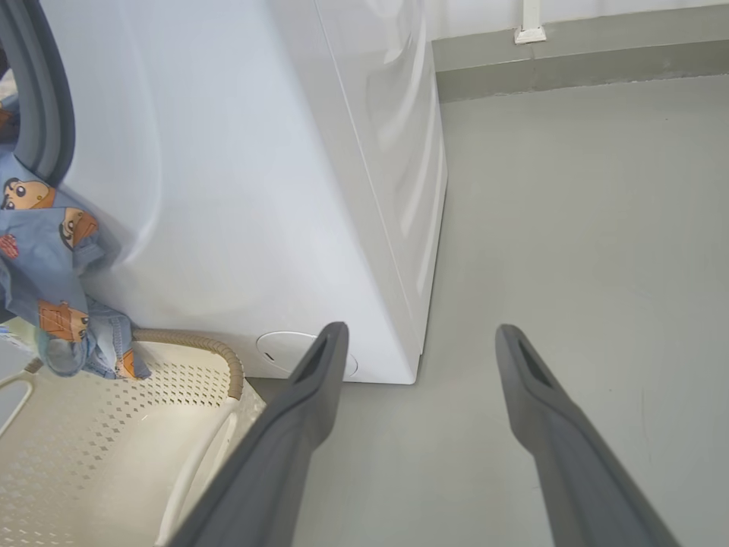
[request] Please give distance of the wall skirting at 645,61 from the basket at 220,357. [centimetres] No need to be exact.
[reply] 88 centimetres
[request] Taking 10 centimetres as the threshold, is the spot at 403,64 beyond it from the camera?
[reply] Yes
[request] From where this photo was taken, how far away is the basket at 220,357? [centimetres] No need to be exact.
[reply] 36 centimetres
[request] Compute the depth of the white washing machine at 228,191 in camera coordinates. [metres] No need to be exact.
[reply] 0.23 metres
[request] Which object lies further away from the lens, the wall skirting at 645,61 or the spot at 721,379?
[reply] The wall skirting at 645,61
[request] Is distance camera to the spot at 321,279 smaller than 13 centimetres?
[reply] No
